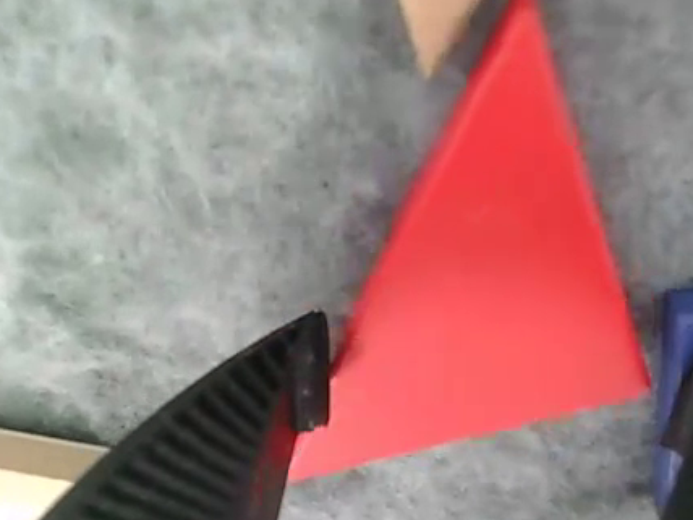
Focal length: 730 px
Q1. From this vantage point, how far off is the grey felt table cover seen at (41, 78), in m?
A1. 0.10

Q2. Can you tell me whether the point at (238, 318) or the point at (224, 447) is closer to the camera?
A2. point at (224, 447)

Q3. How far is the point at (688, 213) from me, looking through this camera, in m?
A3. 0.11

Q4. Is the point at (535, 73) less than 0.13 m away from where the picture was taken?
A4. yes

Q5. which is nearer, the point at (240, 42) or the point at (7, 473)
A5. point at (240, 42)

